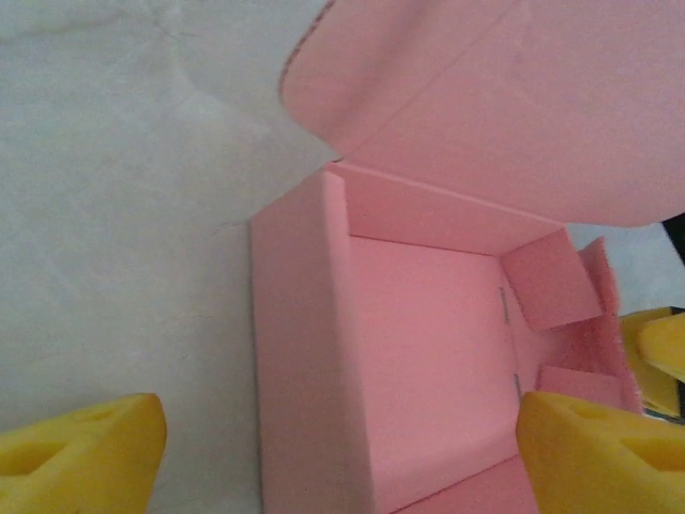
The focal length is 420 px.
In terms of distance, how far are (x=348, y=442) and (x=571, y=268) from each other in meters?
0.164

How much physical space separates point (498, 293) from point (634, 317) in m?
0.080

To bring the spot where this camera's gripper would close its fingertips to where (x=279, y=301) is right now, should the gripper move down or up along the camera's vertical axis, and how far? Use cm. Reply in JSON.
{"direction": "up", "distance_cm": 2.3}

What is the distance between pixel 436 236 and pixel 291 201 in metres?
0.083

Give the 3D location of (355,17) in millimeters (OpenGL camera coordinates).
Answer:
(3, 35, -62)

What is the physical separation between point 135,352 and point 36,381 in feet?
0.068

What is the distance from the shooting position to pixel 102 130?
111mm

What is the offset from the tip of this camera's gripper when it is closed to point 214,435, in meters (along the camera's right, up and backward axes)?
(-0.034, -0.013, -0.020)

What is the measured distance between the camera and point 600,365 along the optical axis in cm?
21.4

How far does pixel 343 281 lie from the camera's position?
99mm

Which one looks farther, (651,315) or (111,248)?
(651,315)

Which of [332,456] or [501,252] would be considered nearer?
[332,456]

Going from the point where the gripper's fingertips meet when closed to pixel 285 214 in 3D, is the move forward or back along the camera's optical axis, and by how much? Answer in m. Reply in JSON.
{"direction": "forward", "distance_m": 0.024}

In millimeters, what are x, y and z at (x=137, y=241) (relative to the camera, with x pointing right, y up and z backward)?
(-53, 4, -111)

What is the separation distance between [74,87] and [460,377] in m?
0.176

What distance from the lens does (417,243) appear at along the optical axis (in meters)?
0.184

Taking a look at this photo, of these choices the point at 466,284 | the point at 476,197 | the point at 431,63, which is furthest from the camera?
the point at 466,284

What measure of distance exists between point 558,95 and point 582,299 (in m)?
0.144

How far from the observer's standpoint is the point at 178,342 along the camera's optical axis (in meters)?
0.112

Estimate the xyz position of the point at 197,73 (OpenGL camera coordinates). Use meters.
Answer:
(-0.045, 0.059, -0.134)

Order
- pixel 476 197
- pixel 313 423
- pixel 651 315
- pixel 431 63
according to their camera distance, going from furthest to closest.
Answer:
pixel 651 315 → pixel 476 197 → pixel 313 423 → pixel 431 63

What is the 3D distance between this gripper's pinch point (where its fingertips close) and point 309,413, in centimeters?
1.2

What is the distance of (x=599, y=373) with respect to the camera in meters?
0.213

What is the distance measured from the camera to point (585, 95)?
0.093m

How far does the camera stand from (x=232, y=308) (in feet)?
0.408

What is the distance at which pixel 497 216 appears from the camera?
16.6 centimetres

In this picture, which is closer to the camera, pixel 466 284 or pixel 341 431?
pixel 341 431
